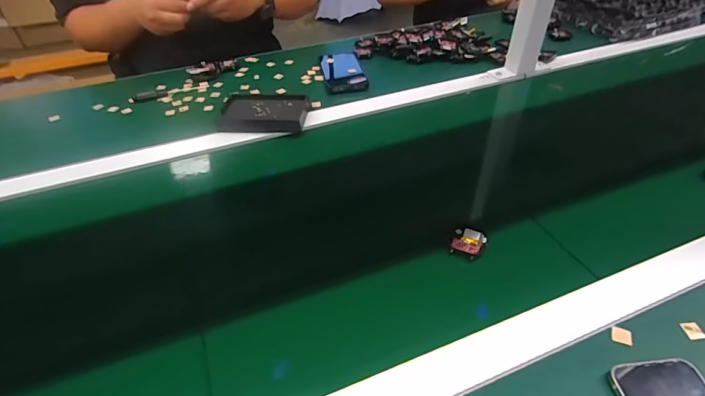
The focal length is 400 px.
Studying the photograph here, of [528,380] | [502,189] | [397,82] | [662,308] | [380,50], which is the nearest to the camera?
[528,380]

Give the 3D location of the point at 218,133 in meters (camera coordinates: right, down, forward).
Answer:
(-0.208, -0.101, 0.615)

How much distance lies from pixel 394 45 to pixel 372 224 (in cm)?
37.4

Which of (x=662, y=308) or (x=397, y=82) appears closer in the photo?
(x=662, y=308)

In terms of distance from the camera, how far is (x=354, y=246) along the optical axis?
780mm

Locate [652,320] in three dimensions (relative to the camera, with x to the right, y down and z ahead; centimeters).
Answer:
(27.7, 11.4, 36.6)

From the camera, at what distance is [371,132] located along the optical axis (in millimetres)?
795

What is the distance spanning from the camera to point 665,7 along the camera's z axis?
0.902m

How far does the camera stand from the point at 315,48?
898 millimetres

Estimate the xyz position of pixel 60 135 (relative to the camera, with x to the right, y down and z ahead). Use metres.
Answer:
(-0.484, -0.103, 0.655)

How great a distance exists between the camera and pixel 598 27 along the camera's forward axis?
0.888 metres

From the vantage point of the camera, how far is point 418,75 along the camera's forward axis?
771 millimetres

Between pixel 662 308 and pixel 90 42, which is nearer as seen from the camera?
pixel 662 308

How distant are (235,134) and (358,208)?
29.6 centimetres

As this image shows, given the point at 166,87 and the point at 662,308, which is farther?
the point at 166,87

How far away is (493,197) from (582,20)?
454mm

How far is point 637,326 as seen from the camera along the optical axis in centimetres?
36.1

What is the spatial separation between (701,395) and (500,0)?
100.4cm

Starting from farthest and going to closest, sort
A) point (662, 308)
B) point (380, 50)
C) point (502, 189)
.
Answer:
point (502, 189) → point (380, 50) → point (662, 308)

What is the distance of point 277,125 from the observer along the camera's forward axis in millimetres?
620

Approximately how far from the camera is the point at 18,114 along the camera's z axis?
0.690m

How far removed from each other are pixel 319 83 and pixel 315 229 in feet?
0.907

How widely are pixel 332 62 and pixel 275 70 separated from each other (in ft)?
0.382
